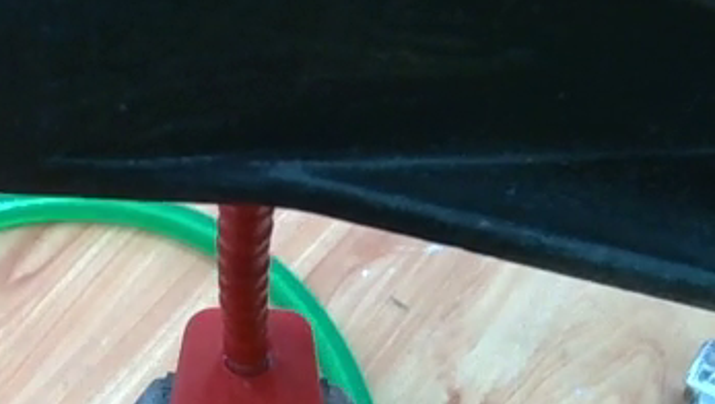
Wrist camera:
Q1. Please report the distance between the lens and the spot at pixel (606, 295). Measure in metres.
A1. 0.304 metres

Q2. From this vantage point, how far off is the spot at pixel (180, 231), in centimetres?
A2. 31.1 centimetres

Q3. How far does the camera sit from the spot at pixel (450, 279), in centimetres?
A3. 30.6 centimetres

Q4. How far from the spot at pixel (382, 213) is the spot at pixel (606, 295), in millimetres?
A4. 256 millimetres

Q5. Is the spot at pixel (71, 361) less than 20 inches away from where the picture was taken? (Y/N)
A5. Y

